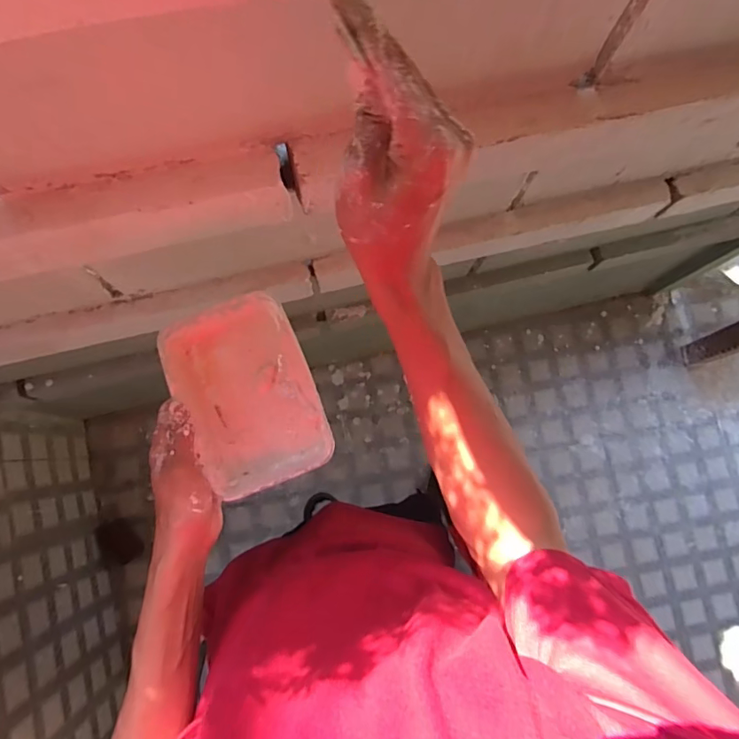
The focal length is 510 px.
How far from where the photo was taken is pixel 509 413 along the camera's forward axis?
1.575 metres

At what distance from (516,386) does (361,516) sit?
44.97 inches

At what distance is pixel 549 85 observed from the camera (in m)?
0.537

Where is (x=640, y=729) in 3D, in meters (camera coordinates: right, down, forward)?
(0.121, 0.161, 0.226)

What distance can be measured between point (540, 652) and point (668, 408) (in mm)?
1570

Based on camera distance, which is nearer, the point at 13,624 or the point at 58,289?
the point at 58,289

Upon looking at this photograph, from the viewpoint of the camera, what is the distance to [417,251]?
0.981ft

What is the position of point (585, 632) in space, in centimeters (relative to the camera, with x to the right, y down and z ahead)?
(12.3, 15.0, 28.8)

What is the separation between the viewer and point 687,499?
61.82 inches

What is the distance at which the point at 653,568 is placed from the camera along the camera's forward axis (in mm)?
1520

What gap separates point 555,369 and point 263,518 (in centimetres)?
101.6

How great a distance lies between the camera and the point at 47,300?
0.727 m

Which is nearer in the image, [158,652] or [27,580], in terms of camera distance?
[158,652]

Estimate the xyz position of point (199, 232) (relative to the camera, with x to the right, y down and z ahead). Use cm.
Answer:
(-18.2, -14.7, 54.3)

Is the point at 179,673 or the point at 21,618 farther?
the point at 21,618

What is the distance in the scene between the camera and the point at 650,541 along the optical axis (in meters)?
1.542

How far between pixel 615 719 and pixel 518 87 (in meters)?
0.549

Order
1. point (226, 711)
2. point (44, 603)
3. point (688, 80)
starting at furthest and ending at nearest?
point (44, 603) > point (688, 80) > point (226, 711)

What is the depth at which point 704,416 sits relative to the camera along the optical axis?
161.5cm

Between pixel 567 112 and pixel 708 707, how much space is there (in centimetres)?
53.2

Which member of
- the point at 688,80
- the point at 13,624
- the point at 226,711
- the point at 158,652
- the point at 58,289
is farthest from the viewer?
the point at 13,624

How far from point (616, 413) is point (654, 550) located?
42.5cm

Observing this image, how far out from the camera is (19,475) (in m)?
1.125
